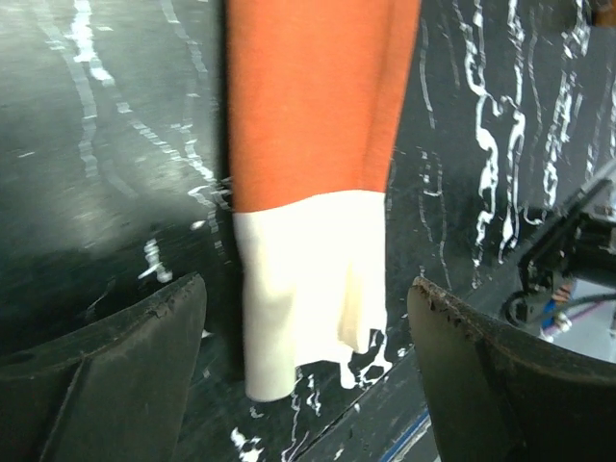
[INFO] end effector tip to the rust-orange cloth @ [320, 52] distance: 0.08 m
